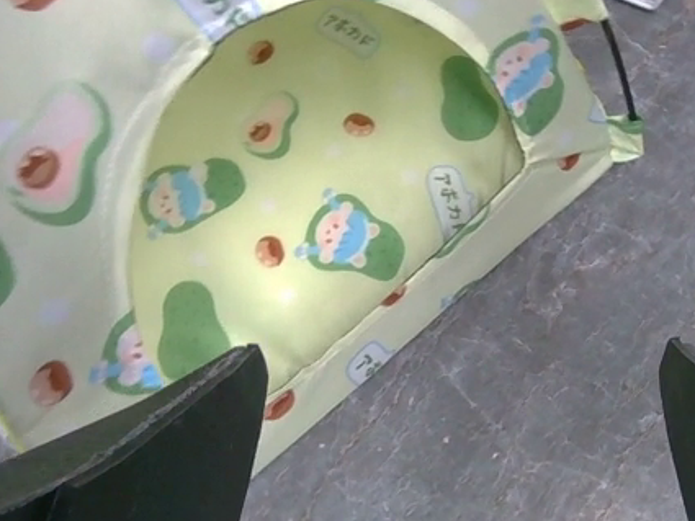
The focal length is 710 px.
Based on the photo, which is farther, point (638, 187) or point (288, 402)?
point (638, 187)

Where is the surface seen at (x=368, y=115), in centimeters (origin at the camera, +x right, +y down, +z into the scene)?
(1.4, -8.5, 41.8)

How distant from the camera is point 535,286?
0.39m

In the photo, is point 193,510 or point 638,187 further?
point 638,187

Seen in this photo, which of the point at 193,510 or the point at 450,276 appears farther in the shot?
the point at 450,276

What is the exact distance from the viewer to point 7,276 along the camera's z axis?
9.50 inches

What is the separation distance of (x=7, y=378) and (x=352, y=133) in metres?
0.23

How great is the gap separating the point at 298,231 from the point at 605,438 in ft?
0.65

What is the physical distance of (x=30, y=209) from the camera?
24.2 cm

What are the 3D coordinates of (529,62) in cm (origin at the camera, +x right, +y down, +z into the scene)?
(8.4, -9.2, 32.1)

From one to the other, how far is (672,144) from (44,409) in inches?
14.27

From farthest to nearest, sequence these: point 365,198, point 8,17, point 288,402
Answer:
point 365,198, point 288,402, point 8,17

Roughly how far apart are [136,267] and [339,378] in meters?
0.12

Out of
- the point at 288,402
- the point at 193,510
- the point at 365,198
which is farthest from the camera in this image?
the point at 365,198

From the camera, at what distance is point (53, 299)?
254 mm

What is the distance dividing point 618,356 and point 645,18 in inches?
9.54

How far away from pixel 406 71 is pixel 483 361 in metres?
0.18

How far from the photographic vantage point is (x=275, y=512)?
35.4cm

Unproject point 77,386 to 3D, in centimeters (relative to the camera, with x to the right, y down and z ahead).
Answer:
(-9.6, 4.6, 27.4)

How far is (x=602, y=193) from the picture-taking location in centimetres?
40.6

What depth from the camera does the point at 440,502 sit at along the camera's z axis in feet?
1.14

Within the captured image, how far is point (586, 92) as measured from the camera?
1.141 ft

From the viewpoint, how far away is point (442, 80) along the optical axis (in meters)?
0.41
